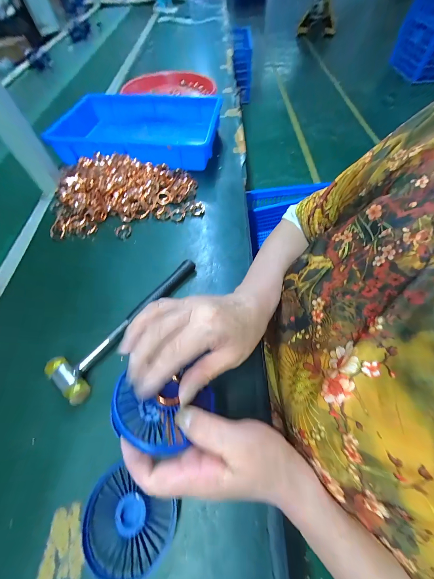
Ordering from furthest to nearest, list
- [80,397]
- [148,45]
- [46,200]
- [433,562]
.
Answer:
[148,45], [46,200], [80,397], [433,562]

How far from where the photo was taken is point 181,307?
0.202 m

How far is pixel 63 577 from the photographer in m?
0.210

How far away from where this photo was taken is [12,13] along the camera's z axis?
94.3cm

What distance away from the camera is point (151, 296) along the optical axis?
1.111ft

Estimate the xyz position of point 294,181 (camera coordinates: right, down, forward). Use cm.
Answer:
(60.2, -83.7, 176.3)

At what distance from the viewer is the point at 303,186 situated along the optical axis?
101.8cm

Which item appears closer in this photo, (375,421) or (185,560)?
(375,421)

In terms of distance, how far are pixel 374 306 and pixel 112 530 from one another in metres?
0.311

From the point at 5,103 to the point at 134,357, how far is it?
493 millimetres

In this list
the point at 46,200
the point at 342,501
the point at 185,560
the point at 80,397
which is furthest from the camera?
the point at 46,200

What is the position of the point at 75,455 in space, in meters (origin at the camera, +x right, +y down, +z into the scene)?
(-0.160, 0.187, 0.257)

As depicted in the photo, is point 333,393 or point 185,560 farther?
point 185,560

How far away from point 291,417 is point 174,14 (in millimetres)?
1788

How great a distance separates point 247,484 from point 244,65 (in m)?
2.892

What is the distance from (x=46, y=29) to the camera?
1008 millimetres

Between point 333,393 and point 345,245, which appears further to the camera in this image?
point 345,245

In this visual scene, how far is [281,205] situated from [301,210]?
632 millimetres

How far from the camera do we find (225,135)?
23.14 inches

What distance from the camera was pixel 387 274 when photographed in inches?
6.67

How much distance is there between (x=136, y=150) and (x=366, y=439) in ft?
1.899

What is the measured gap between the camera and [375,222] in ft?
0.629

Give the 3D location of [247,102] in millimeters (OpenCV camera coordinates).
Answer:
(276, -1680, 2044)
